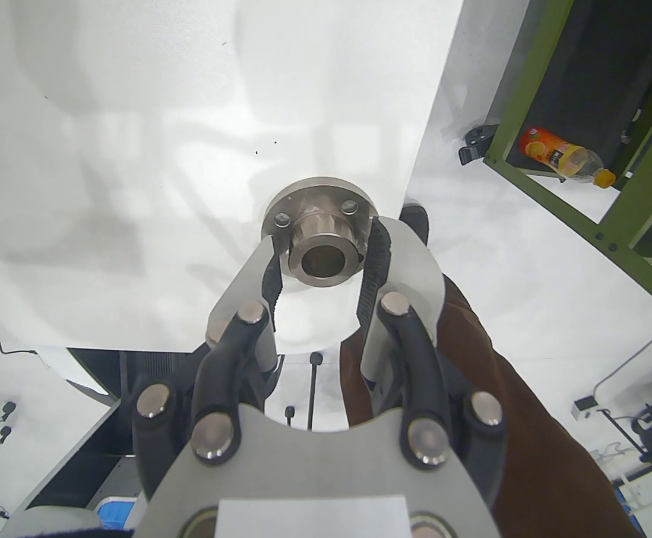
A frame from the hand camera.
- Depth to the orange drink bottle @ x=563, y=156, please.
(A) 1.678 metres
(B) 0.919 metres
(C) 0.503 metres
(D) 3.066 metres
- C
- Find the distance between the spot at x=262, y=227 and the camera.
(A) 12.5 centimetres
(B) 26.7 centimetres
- A
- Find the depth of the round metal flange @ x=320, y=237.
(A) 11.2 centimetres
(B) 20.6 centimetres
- A
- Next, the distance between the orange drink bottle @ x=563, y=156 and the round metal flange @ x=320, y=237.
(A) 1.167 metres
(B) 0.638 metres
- B
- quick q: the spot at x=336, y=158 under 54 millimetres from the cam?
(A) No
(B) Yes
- A
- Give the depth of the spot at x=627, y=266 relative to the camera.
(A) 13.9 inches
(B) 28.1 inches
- A
